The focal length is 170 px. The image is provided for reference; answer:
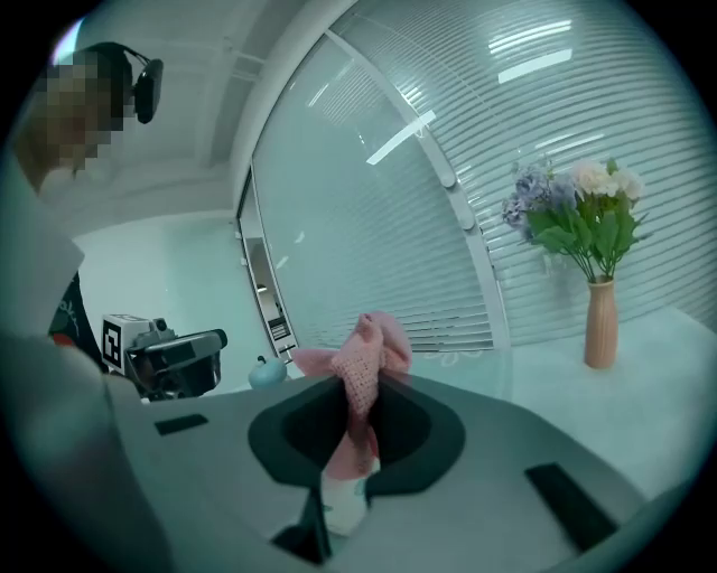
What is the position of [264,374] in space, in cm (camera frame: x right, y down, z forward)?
(-6.2, 5.7, 9.3)

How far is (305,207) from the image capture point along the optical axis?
0.71 meters

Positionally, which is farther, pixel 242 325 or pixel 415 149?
pixel 242 325

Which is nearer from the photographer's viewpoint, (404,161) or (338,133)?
(404,161)

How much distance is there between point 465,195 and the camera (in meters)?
0.30

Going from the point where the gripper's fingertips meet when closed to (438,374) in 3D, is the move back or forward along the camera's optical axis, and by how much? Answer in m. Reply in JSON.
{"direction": "forward", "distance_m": 0.210}

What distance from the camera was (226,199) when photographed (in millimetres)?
1669

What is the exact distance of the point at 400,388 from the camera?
0.242 feet

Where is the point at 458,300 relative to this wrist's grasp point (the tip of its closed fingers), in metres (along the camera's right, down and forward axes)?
(0.240, -0.018, 0.267)

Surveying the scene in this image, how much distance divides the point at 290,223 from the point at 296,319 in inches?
22.69

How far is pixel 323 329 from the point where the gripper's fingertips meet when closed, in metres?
0.75

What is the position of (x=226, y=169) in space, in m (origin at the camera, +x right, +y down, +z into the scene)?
(-1.862, -1.609, 1.674)

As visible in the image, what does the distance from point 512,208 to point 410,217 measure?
275 millimetres

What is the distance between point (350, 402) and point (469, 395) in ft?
0.21

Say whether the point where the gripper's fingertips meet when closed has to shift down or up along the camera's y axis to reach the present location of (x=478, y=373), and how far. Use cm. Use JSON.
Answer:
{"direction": "down", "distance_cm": 11.4}

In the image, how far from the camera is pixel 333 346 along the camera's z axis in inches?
30.60

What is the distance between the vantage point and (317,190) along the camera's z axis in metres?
0.63

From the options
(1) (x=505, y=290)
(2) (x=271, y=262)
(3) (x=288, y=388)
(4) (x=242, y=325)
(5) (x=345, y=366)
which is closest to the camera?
(3) (x=288, y=388)

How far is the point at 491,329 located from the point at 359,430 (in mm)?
372

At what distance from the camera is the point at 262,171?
0.99 m

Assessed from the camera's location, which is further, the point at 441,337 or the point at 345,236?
the point at 345,236

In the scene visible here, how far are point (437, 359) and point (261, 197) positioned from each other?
56.12 inches

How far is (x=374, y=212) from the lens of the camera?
481mm

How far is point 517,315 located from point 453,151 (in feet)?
1.26

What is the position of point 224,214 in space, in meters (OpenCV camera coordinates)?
(-1.690, -0.885, 1.647)

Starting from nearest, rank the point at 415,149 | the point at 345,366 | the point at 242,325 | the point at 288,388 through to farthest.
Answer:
1. the point at 288,388
2. the point at 345,366
3. the point at 415,149
4. the point at 242,325

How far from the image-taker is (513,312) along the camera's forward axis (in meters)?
0.29
